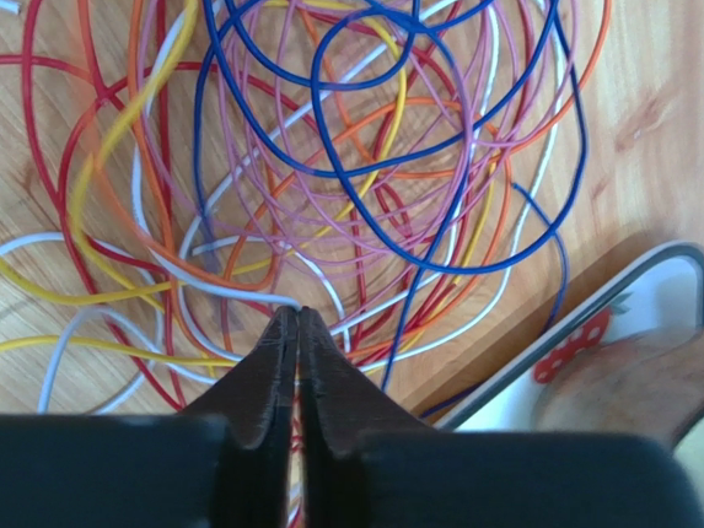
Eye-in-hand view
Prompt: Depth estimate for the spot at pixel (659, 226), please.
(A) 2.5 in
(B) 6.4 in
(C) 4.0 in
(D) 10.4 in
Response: D

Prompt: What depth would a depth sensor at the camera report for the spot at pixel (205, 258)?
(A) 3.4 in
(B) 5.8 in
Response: B

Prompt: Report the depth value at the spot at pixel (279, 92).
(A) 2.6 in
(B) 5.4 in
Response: B

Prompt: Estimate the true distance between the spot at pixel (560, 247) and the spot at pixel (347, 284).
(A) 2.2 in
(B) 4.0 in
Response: B

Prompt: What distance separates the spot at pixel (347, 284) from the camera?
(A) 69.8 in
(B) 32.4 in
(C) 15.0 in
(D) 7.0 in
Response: D

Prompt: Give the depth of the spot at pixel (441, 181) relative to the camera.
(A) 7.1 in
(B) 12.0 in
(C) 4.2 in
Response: A

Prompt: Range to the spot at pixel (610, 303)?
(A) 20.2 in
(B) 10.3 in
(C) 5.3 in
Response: B

